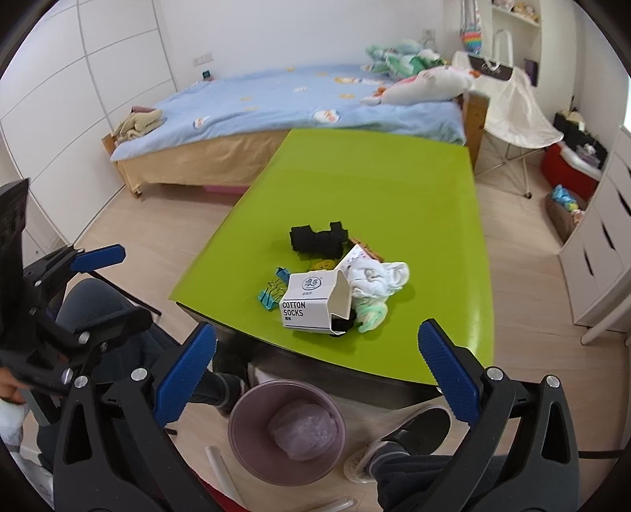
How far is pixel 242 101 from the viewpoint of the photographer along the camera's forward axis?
98.6cm

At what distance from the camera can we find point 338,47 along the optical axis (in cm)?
123.0

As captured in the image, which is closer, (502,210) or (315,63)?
(502,210)

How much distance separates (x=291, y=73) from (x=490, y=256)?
1.668m

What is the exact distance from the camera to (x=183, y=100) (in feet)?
4.105

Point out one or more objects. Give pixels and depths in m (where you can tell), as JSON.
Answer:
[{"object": "white carton", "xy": [316, 305], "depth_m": 0.225}, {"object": "crumpled clear bag", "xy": [304, 433]}]

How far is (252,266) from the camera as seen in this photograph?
346 millimetres

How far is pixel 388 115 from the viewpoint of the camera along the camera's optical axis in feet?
1.892

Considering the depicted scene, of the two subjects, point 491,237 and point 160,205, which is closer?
point 491,237

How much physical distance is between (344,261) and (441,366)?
208mm

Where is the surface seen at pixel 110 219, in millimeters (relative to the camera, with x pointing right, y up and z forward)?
(-1526, 268, 1309)

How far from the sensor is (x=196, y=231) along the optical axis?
103.2 centimetres

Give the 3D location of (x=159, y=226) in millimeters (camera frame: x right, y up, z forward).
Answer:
(-848, 159, 1119)

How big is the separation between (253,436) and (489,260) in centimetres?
91.6

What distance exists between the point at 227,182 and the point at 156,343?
821 millimetres

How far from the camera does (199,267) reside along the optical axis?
36.1 cm

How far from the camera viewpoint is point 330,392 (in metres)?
0.535

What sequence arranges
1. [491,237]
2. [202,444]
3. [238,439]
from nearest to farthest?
[238,439] < [202,444] < [491,237]
